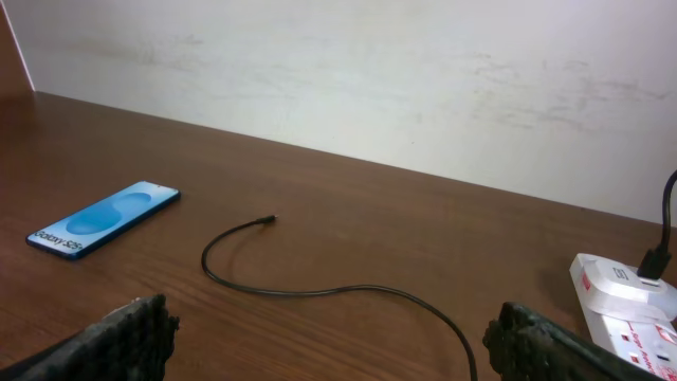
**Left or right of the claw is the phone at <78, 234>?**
left

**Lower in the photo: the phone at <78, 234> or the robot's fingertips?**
The robot's fingertips are lower in the photo.

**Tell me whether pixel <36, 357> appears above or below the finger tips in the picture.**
In the picture, pixel <36, 357> is below the finger tips.

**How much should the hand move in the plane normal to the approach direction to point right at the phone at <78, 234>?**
Shift 0.293 m to the left and 0.136 m down.

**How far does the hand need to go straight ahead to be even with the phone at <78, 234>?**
0.256 m along the approach axis.

